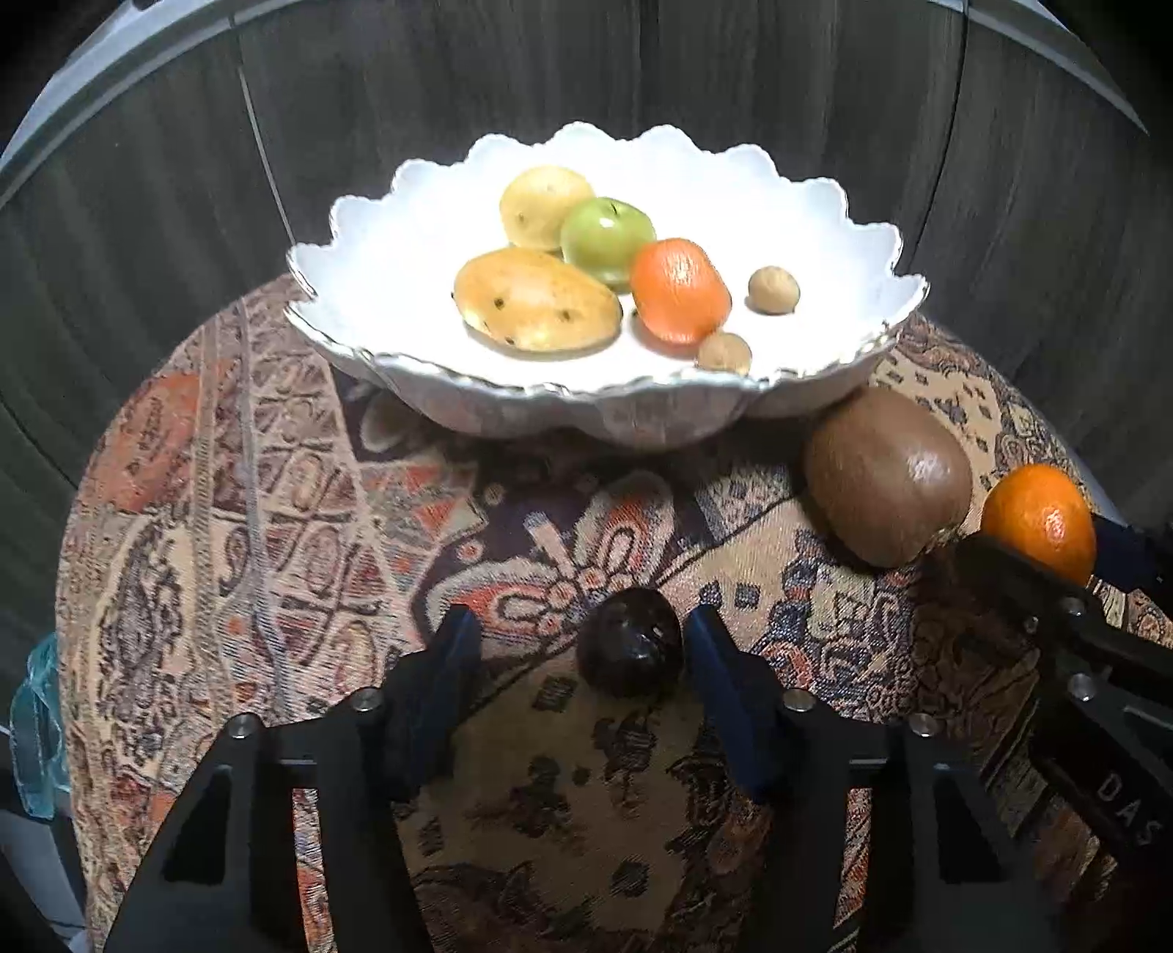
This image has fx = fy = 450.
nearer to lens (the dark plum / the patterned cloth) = The dark plum
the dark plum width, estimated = 1.1 inches
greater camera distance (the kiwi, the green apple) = The green apple
